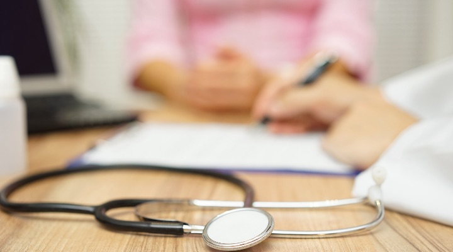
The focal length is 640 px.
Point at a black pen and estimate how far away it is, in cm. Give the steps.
Position in the image: (310, 78)
Edges: (259, 124), (335, 55)
Size in pixels = sqrt((335 - 259)^2 + (124 - 55)^2) = 103 px
Actual size ≈ 11.7 cm
Distance from the camera = focal length * actual size / size in pixels = 640 * 11.7 / 103 = 72.7 cm
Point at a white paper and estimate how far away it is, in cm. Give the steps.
Position in the image: (216, 149)
Edges: (85, 153), (352, 168)
Size in pixels = sqrt((352 - 85)^2 + (168 - 153)^2) = 267 px
Actual size ≈ 27.8 cm
Distance from the camera = focal length * actual size / size in pixels = 640 * 27.8 / 267 = 66.6 cm
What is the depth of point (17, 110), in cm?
60.1
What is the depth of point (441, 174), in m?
0.498
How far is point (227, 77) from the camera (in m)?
0.830
